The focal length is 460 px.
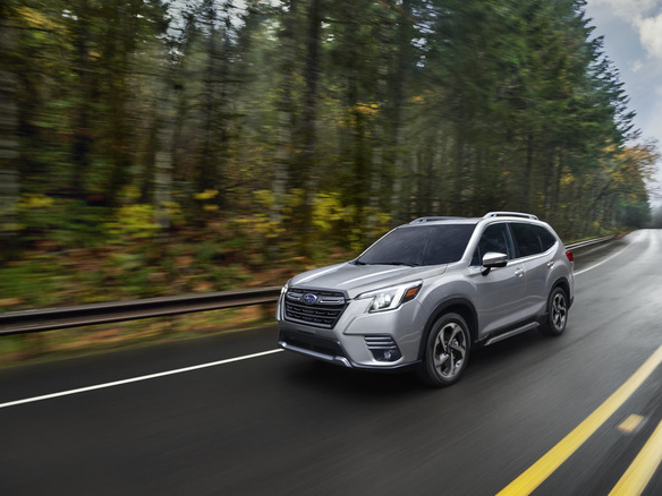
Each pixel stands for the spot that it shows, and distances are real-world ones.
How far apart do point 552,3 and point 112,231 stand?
2493 cm

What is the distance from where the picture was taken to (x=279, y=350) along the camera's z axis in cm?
635

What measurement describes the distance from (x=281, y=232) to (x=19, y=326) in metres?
6.45

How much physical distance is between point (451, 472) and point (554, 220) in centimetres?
3389

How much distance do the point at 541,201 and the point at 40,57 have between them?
2934cm

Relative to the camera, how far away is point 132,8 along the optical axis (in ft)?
32.8

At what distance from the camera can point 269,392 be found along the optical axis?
4.73 meters

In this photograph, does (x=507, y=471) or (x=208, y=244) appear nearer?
(x=507, y=471)

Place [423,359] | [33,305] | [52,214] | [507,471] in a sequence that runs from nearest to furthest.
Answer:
1. [507,471]
2. [423,359]
3. [33,305]
4. [52,214]

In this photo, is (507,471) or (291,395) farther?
(291,395)

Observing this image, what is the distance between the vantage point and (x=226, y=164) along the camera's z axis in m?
13.1

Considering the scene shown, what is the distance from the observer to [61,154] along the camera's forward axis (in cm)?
1088

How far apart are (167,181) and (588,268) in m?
14.0

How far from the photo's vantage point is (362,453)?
3.39 metres

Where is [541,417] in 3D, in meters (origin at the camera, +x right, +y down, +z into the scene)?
(1.82, 1.46, 3.86)

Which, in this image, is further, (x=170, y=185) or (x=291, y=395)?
(x=170, y=185)

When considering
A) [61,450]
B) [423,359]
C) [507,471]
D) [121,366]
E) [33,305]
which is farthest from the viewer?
[33,305]

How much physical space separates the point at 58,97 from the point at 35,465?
874 centimetres

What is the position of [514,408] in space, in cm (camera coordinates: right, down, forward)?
(166, 146, 407)

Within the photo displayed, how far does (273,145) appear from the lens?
12.2 meters

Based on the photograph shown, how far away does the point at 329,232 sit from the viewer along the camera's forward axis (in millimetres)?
13178

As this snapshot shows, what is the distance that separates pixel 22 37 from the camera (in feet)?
29.2

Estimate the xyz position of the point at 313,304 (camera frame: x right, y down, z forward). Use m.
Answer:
(-0.17, 0.56, 4.60)
